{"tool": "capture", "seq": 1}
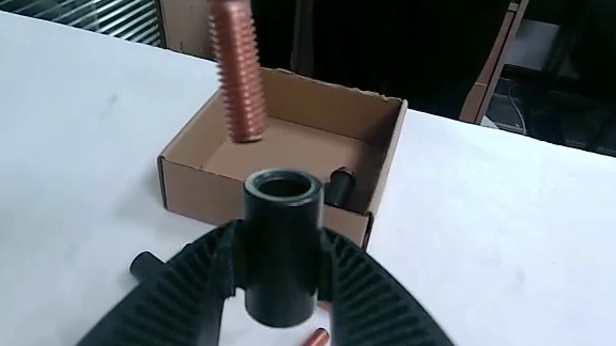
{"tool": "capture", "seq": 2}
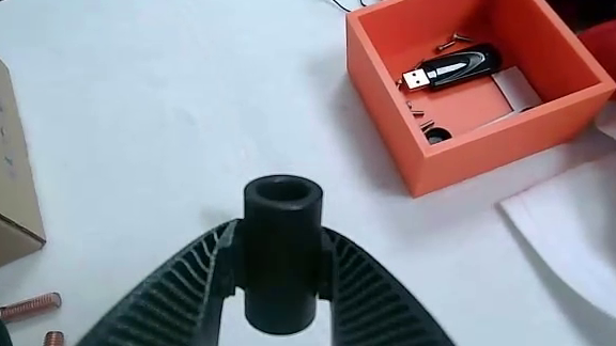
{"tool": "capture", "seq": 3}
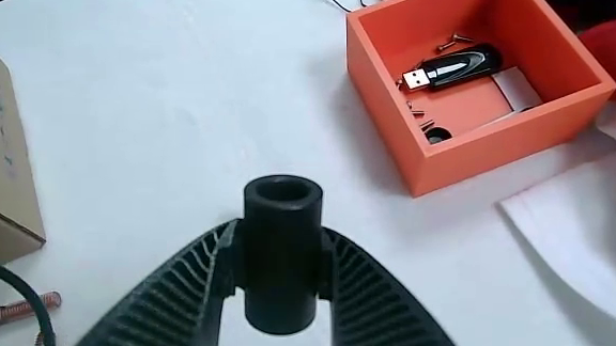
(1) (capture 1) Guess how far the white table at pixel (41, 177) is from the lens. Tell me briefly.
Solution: Roughly 38.0 cm from the viewpoint.
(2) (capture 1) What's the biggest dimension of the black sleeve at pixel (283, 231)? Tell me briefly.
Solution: around 4.5 cm
